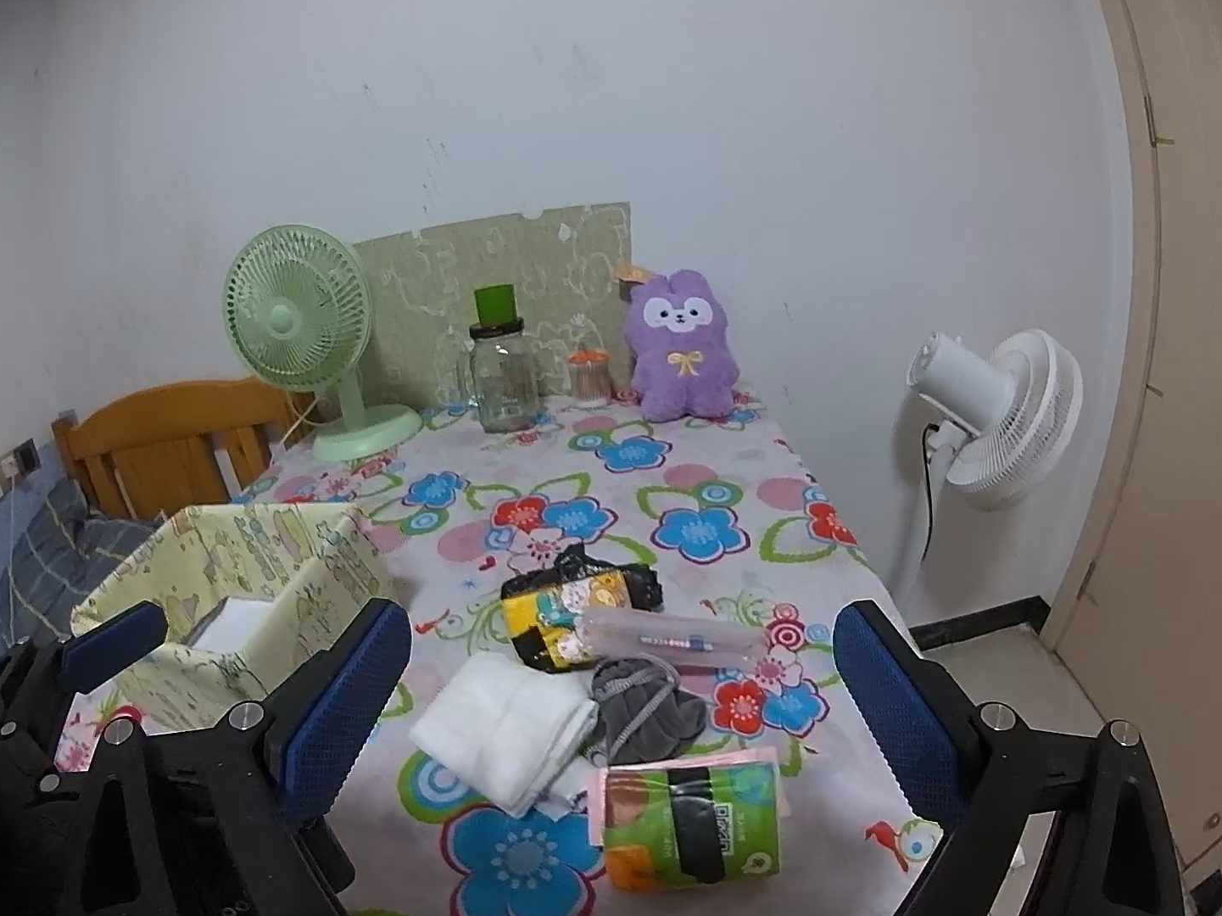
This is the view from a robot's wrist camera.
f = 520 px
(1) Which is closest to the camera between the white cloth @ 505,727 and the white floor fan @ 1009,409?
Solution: the white cloth
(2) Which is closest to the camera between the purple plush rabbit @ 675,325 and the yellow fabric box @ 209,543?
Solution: the yellow fabric box
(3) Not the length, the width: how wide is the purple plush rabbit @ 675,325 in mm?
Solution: ~117 mm
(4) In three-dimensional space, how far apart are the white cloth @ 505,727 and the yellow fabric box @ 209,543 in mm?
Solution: ~307 mm
